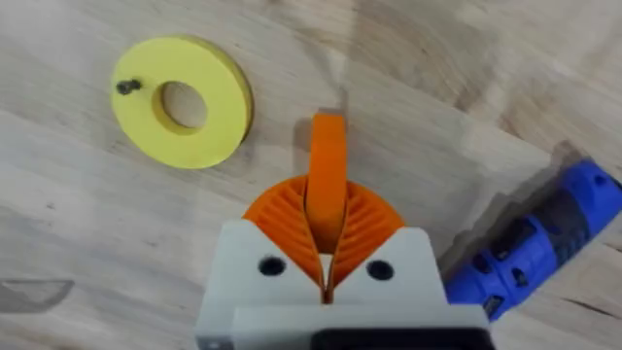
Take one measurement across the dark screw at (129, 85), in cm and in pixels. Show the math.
Actual size ~ 1.5 cm
Opposite edges: (117, 89), (141, 83)
Apparent size = sqrt((141 - 117)**2 + (89 - 83)**2) = 25 px
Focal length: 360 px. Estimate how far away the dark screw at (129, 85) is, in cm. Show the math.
Distance from the camera = focal length * actual size / apparent size = 360 * 1.5 / 25 = 21.6 cm
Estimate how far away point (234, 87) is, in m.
0.223
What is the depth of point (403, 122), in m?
0.246
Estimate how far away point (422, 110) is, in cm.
24.2
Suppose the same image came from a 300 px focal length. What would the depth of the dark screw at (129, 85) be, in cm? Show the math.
Distance from the camera = focal length * actual size / apparent size = 300 * 1.5 / 25 = 18.0 cm
